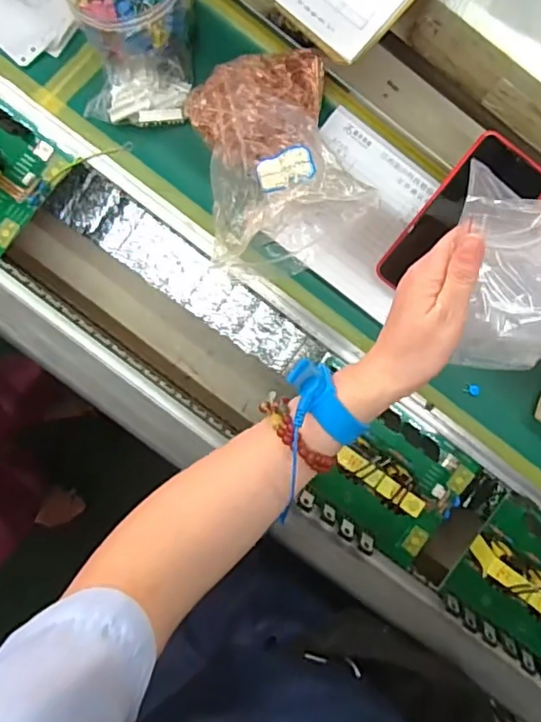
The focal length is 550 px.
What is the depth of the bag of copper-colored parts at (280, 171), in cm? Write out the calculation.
Edges: (225, 63), (305, 255)
Real span ≈ 17.0 cm
Apparent span = sqrt((305 - 225)^2 + (255 - 63)^2) = 208 px
Depth = focal length * real span / apparent span = 550 * 17.0 / 208 = 45.0 cm
